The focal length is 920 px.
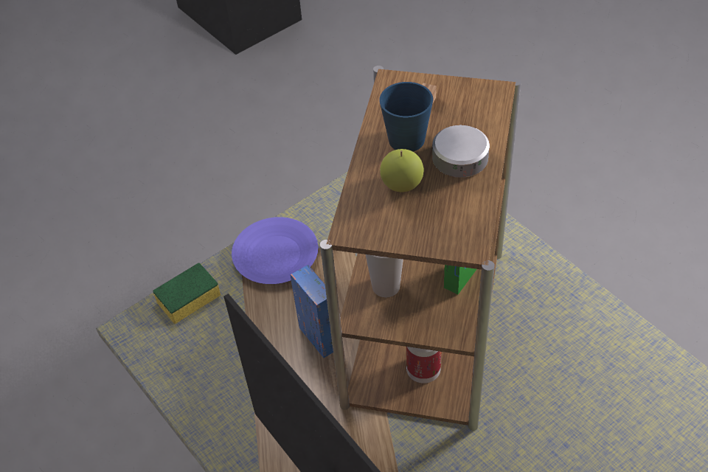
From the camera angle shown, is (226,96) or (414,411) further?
(226,96)

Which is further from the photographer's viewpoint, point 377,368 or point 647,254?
point 647,254

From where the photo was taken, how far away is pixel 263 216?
281.5 centimetres

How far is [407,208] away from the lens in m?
1.34

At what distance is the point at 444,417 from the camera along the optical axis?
5.294ft

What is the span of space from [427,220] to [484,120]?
23.0cm

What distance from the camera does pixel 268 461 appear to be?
158.8 centimetres

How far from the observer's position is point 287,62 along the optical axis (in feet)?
10.79

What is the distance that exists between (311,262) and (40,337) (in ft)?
3.58

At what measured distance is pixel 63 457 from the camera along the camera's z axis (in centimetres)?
231.9

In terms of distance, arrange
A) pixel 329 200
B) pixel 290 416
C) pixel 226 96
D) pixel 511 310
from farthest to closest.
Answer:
pixel 226 96 → pixel 329 200 → pixel 511 310 → pixel 290 416

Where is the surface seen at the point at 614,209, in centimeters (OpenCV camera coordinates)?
(78.1, -7.8, 275.9)

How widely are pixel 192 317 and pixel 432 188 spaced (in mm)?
650

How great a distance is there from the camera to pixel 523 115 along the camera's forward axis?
304.7 cm

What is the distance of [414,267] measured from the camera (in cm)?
155.3

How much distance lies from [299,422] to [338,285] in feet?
1.82

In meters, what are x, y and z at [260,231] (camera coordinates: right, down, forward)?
(-0.194, -0.010, 1.916)

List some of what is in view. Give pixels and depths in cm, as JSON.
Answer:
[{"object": "plate", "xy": [273, 249], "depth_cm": 189.2}, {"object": "can", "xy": [460, 151], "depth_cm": 136.5}]
